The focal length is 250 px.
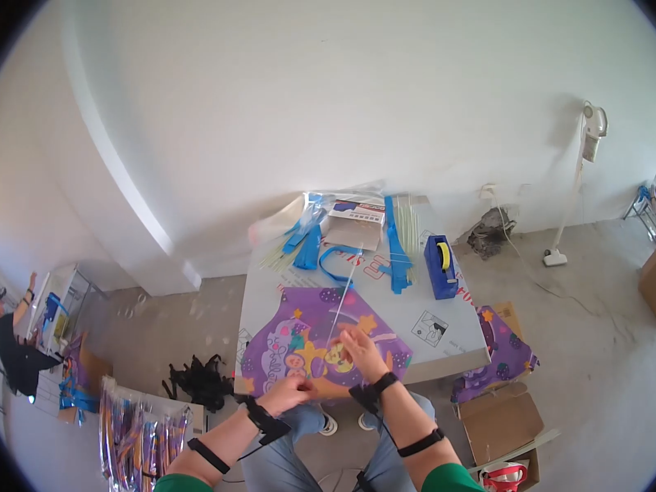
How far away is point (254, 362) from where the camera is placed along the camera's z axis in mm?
684

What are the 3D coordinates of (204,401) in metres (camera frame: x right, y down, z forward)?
(-0.617, 0.754, 0.955)

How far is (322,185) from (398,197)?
34.0 cm

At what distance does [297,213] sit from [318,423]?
84.9cm

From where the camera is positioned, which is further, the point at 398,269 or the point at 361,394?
the point at 398,269

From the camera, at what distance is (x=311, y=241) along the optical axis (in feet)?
3.119

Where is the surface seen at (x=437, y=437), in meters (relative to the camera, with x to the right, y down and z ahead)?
(0.189, 0.338, 0.318)

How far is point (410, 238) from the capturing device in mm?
924

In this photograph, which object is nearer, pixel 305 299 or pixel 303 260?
pixel 305 299

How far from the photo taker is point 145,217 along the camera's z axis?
1.005 meters

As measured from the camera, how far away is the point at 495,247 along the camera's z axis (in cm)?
132.2

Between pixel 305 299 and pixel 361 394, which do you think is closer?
pixel 361 394

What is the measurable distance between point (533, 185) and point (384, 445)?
1.416 metres

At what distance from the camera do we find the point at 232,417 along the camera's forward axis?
0.355 metres

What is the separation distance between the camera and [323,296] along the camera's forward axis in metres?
0.799

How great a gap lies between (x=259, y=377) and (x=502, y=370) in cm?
95.5

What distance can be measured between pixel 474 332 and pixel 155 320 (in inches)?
66.99

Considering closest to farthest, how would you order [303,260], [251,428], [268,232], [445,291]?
[251,428]
[445,291]
[303,260]
[268,232]

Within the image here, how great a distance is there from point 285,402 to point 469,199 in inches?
46.94

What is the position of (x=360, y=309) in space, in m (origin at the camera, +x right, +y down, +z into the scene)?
(0.101, 0.198, 0.768)

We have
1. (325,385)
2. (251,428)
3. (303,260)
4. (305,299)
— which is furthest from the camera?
(303,260)

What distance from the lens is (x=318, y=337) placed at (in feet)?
2.383

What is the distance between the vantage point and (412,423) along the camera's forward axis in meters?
0.356
